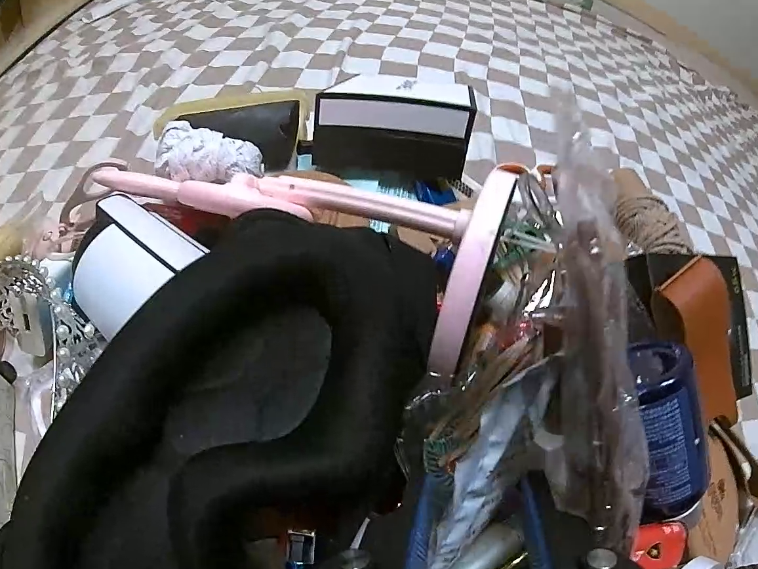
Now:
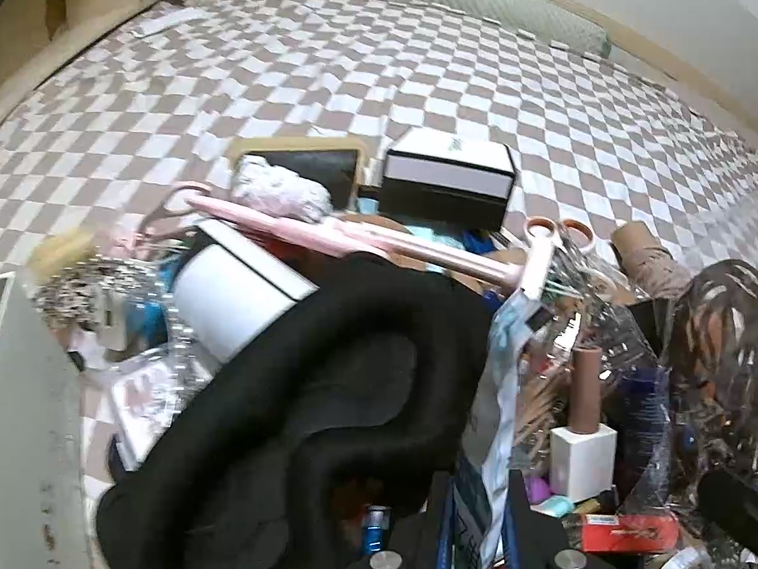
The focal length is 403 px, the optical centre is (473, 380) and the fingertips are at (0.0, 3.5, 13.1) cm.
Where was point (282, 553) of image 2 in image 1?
out of view
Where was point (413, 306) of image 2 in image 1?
[325, 269]
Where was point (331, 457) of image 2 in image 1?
[217, 486]
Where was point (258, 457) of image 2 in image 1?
[137, 484]
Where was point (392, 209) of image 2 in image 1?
[330, 161]
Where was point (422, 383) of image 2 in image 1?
[341, 377]
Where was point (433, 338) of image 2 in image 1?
[354, 312]
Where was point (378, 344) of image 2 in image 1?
[281, 325]
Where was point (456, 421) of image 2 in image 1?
[383, 430]
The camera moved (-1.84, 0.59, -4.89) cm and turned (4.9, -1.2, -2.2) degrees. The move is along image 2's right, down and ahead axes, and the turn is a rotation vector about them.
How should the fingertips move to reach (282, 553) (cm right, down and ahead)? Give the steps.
Match in image 1: out of view, so can't triangulate
Depth ≈ 12.5 cm
Right of the camera ≈ -6.9 cm
Down from the camera ≈ 6.3 cm
Offset = (right, down, depth) - fingertips = (-6.9, 6.3, 12.5) - (0.0, 3.5, 13.1) = (-6.9, 2.8, -0.6) cm
Is that point where the fingertips would close? no
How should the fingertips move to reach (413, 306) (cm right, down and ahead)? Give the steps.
Match in image 1: (325, 269)
Lens distortion: too large to triangulate
Depth ≈ 17.6 cm
Right of the camera = (x - centre x) * depth / focal length = (413 - 473) * 17.6 / 403 = -2.6 cm
Down from the camera = (y - centre y) * depth / focal length = (306 - 380) * 17.6 / 403 = -3.2 cm
Offset = (right, down, depth) - fingertips = (-2.6, -3.2, 17.6) - (0.0, 3.5, 13.1) = (-2.6, -6.7, 4.5) cm
Is that point where the fingertips would close? no
